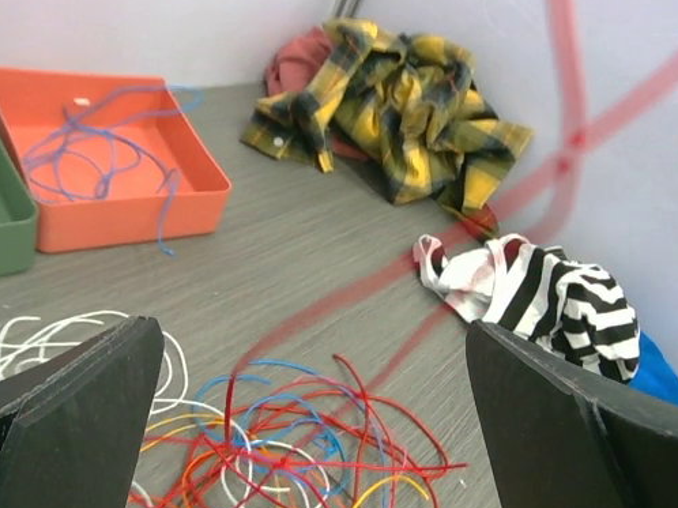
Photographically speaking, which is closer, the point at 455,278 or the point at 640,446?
the point at 640,446

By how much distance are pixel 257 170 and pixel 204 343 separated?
287mm

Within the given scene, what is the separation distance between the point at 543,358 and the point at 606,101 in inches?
26.68

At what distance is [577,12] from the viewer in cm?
67.5

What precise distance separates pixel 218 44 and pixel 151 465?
1.900ft

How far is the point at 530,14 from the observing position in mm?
708

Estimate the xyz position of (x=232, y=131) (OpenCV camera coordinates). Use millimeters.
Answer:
(-144, -165, 722)

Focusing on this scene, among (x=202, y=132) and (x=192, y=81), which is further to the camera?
(x=192, y=81)

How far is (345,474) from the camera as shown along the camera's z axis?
0.42 metres

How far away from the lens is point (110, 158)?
581 millimetres

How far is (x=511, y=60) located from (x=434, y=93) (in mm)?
143

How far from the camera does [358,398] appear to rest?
48.2cm

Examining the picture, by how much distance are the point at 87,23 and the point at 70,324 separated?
1.176 feet

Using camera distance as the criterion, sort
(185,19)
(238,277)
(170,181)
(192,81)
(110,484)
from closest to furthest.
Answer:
(110,484)
(238,277)
(170,181)
(185,19)
(192,81)

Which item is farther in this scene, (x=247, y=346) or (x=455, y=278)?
(x=455, y=278)

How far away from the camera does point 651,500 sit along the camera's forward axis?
0.224ft

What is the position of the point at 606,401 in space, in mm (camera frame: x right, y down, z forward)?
(44, 24, 87)

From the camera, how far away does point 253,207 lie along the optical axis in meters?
0.62

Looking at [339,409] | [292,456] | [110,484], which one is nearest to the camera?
[110,484]

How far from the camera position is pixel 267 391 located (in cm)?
44.9

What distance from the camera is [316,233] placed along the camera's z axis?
635mm

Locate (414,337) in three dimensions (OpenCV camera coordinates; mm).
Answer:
(80, 89, 572)

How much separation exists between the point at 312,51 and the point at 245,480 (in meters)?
0.65
